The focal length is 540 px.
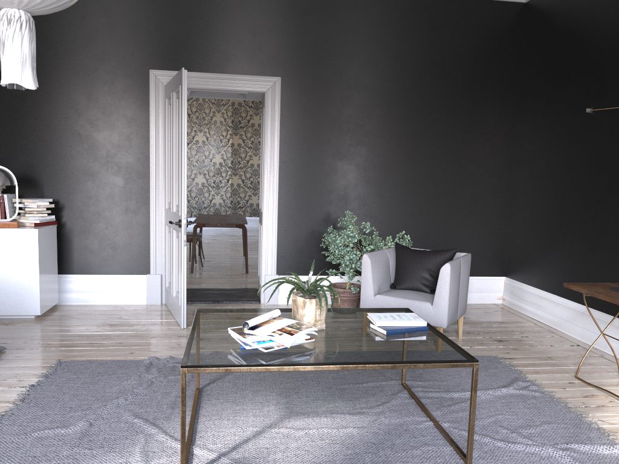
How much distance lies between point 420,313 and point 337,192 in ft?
6.94

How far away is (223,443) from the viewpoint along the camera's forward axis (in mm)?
2880

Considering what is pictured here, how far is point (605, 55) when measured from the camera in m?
4.83

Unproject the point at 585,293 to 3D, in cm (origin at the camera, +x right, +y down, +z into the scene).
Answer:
(196, 36, 381)

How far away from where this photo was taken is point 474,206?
637cm

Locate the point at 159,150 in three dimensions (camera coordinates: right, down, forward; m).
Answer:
(-1.62, -0.99, 5.78)

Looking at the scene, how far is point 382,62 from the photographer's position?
237 inches

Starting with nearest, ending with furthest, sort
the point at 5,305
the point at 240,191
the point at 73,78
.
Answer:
1. the point at 5,305
2. the point at 73,78
3. the point at 240,191

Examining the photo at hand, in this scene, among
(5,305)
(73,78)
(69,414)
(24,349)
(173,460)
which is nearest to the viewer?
(173,460)

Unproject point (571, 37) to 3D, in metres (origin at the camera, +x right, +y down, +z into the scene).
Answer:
(2.60, -2.03, 5.31)

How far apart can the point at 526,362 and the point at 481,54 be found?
11.9ft

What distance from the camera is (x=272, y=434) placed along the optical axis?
301 centimetres

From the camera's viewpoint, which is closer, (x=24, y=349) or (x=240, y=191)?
(x=24, y=349)

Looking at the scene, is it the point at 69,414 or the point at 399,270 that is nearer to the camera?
the point at 69,414

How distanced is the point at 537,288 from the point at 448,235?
3.75 ft

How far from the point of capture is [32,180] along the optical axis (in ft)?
18.5

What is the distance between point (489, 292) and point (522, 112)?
84.4 inches

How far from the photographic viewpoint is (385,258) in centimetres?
491

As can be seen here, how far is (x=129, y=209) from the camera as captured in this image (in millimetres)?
5817

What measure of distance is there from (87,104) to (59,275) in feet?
6.09

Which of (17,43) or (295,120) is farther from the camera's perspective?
(295,120)

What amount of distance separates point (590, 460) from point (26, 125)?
5.72 meters

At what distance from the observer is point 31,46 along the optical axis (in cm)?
277
